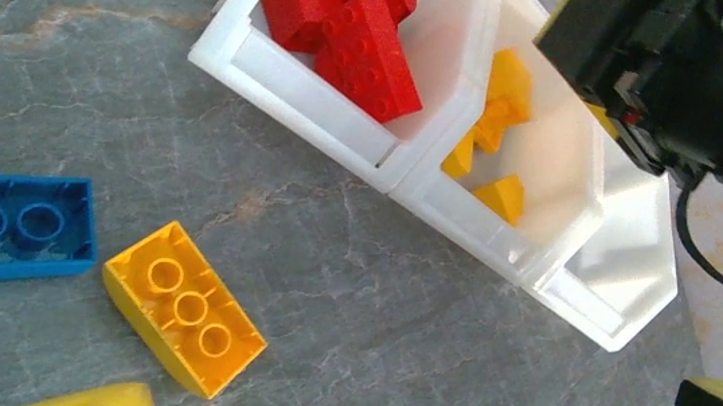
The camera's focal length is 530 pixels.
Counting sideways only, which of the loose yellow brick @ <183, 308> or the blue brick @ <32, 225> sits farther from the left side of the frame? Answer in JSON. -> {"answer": "the loose yellow brick"}
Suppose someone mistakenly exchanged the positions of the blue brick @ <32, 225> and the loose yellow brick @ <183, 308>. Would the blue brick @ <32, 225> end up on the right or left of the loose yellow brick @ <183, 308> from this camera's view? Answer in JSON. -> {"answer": "right"}
